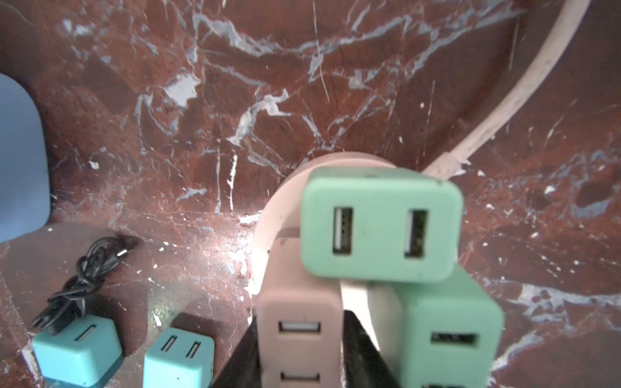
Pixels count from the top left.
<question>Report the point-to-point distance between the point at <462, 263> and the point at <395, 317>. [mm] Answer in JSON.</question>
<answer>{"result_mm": 94}</answer>
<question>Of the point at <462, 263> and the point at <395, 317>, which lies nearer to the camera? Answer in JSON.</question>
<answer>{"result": "point at <395, 317>"}</answer>
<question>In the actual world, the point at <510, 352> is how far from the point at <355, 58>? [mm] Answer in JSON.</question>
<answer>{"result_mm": 199}</answer>
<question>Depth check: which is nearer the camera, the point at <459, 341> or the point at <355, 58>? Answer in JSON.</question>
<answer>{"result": "point at <459, 341>"}</answer>
